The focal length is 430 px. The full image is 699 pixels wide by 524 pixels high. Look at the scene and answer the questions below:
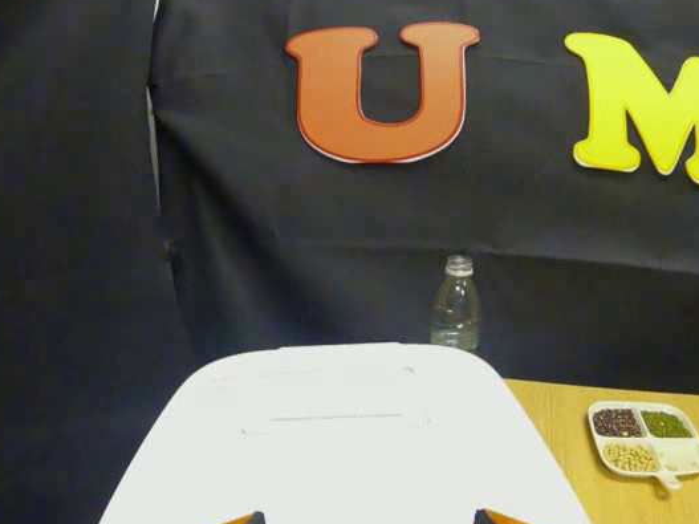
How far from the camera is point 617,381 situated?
60.0 cm

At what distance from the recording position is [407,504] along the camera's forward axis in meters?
0.153

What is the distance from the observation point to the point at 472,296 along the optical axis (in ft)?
1.530

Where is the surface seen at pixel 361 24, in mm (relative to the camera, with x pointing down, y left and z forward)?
(-464, -8, 613)

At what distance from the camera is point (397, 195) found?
65.3 cm

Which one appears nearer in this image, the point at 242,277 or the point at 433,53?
the point at 433,53

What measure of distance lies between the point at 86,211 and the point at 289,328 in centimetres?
43.8

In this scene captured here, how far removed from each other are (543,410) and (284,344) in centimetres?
47.9

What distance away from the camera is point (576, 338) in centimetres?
61.1

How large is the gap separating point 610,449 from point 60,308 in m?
0.814

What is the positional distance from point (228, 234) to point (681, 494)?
0.813 meters

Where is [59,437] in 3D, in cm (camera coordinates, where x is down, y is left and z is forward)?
(30.6, 51.9, 54.8)

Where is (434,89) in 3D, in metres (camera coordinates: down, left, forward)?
(-0.313, -0.123, 0.607)

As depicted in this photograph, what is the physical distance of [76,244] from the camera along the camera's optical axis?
59.5cm

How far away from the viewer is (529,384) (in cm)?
55.4

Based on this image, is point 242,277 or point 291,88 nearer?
point 291,88

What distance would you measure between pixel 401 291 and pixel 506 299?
0.558ft

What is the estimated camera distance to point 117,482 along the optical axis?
0.624 m

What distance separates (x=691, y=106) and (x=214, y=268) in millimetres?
895

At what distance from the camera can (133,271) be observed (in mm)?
682

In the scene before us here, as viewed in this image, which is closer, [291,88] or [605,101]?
[605,101]
